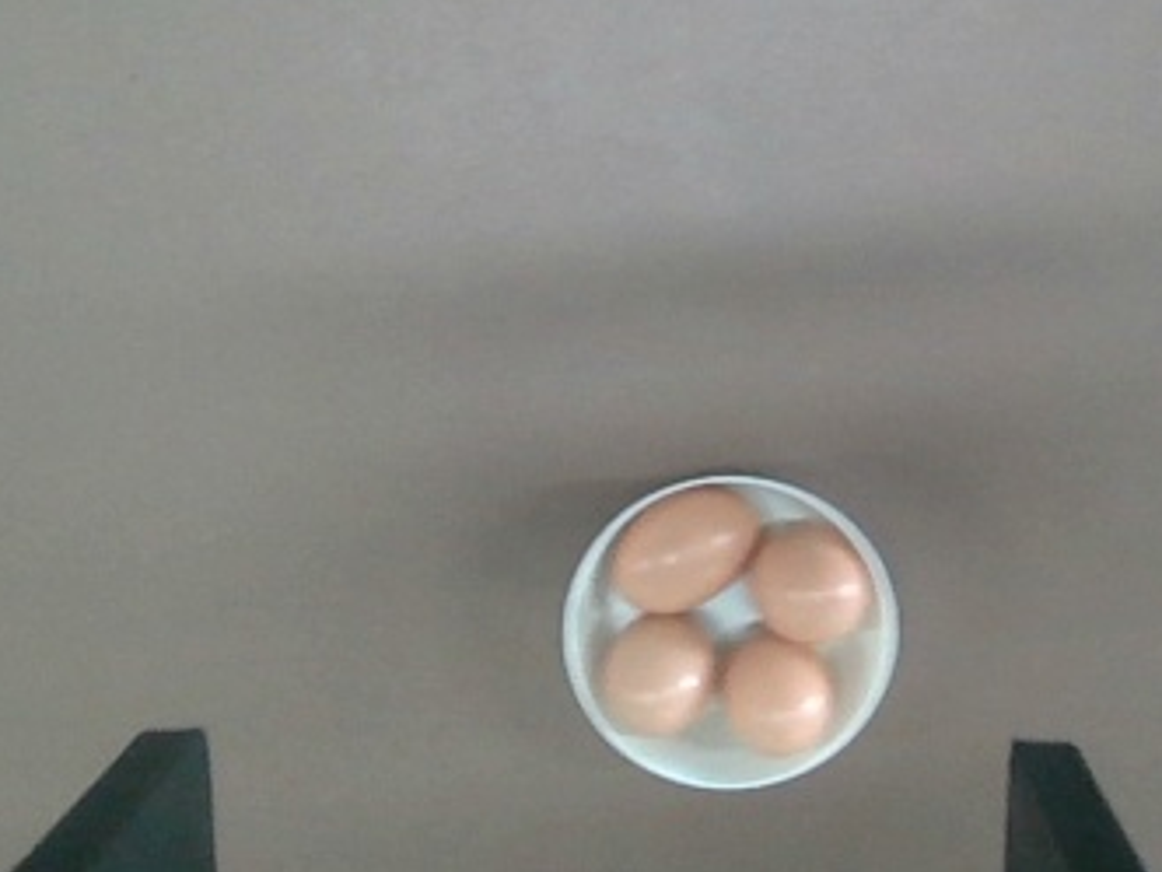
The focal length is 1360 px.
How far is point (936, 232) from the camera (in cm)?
52.3
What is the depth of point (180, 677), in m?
0.543
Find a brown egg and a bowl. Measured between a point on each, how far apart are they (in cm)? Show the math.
Brown egg: at (691, 541), depth ≈ 49.6 cm
Bowl: at (698, 758), depth ≈ 50.4 cm
Gap in the image plane ≈ 8.3 cm
Depth gap = 50.4 − 49.6 = 0.8 cm
Distance = √(gap in the image plane² + depth gap²) = √(8.3² + 0.8²) = 8.3 cm
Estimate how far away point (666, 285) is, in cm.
52.5
